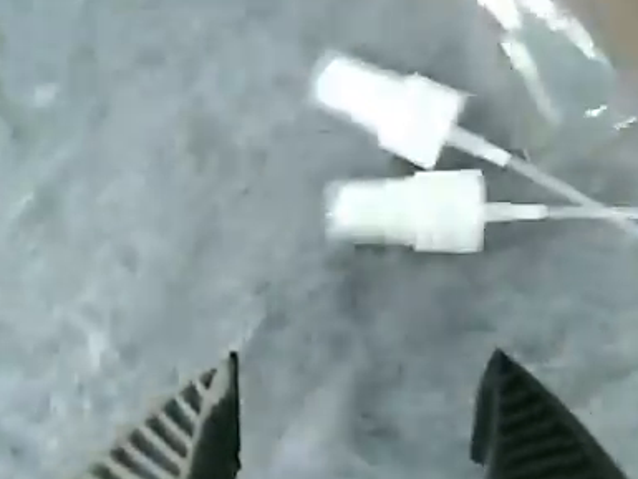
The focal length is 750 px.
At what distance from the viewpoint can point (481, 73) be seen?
20.8cm

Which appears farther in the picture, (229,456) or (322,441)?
(322,441)

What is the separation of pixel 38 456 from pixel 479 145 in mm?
146

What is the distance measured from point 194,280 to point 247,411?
0.127ft

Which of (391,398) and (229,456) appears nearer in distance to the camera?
(229,456)

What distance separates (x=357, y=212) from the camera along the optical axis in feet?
0.649

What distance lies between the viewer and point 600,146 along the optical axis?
0.658 ft

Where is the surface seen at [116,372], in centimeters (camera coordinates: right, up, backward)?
(-5.5, -3.6, -20.4)

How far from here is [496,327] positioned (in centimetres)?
19.4

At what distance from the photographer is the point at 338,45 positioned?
0.214 m

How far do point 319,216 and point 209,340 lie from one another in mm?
45

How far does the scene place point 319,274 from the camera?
0.202 meters

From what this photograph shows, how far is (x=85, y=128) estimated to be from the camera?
218mm

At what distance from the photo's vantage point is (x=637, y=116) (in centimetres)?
20.1

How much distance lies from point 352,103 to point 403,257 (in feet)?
0.148

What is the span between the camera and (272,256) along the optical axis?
0.205 metres

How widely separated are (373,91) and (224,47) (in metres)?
0.046

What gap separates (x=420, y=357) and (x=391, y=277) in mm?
22

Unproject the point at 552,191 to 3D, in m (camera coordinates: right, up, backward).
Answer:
(0.062, 0.013, -0.200)

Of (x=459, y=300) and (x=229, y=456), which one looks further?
(x=459, y=300)

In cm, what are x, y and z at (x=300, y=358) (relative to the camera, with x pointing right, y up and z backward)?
(-0.5, -3.2, -19.9)
